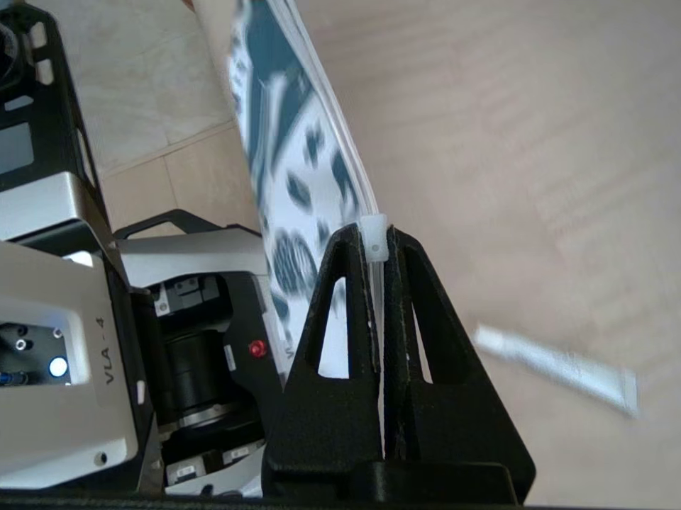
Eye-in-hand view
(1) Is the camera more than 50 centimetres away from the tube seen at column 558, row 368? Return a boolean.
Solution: false
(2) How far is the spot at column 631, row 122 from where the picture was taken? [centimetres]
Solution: 23.6
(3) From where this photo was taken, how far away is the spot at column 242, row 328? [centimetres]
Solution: 77.3
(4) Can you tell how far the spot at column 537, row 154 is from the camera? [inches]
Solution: 9.4
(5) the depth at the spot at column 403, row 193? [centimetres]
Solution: 24.2
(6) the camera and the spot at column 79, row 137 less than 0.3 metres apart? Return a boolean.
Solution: false
